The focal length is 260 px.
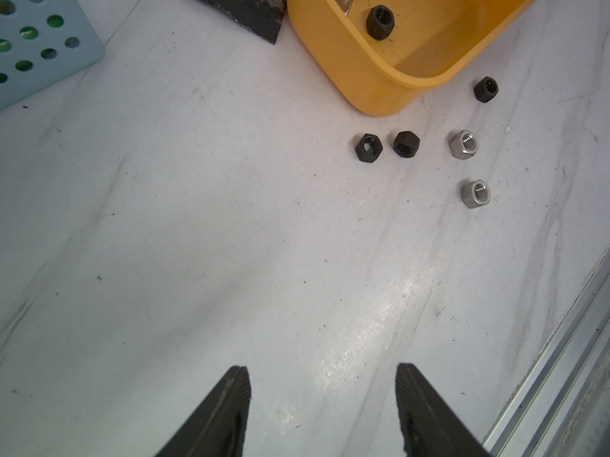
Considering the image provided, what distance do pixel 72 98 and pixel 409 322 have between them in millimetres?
304

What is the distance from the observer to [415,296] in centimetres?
22.9

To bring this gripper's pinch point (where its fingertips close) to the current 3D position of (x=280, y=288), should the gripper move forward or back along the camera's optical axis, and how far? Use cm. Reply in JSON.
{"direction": "forward", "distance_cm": 10.6}

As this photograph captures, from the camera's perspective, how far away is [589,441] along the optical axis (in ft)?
0.848

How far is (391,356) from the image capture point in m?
0.217

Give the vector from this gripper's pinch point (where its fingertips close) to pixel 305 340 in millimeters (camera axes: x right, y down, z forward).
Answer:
(-2, 32, 106)

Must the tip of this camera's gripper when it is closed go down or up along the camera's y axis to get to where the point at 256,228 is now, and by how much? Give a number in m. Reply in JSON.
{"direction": "up", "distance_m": 0.050}

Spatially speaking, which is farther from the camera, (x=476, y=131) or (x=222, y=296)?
(x=476, y=131)

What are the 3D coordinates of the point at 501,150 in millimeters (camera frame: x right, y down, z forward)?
(216, -80, 275)

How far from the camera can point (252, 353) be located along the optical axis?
19.1 cm

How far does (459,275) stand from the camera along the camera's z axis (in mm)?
243

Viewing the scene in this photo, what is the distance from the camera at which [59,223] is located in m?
0.173

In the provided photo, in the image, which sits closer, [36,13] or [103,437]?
[36,13]

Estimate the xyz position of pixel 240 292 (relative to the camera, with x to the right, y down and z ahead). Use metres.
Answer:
(-0.048, 0.045, 0.194)

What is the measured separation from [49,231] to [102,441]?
129mm

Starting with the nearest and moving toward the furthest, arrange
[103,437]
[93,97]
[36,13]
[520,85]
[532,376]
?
[36,13] → [103,437] → [93,97] → [532,376] → [520,85]

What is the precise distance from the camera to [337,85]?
22.3 centimetres

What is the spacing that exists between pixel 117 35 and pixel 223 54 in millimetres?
75

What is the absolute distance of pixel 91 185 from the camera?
179 mm

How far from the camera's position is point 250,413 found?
0.186 meters

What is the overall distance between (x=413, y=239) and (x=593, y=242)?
0.252 meters

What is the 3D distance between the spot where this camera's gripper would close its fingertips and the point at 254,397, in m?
0.120

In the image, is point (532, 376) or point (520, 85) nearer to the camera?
point (532, 376)

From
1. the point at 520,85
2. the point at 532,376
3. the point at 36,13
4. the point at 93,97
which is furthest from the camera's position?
the point at 520,85

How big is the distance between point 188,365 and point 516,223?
0.333 m

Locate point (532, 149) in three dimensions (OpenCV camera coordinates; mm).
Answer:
(260, -85, 286)

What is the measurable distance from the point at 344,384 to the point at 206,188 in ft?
0.589
